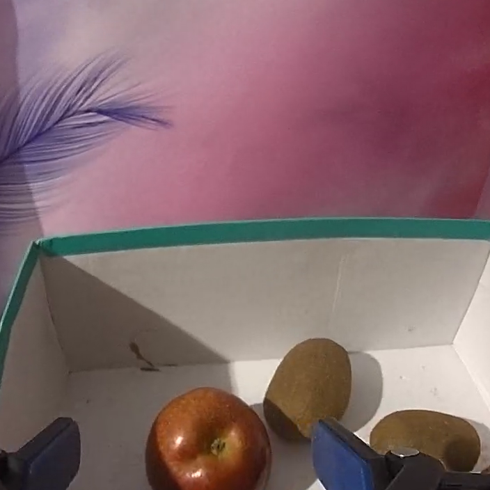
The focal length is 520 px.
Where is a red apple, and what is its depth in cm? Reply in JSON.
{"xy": [207, 454], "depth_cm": 23.8}
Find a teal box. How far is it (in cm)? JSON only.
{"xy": [262, 230], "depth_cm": 28.0}
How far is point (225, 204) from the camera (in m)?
0.329
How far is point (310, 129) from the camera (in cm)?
30.6
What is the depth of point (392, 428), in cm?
26.5
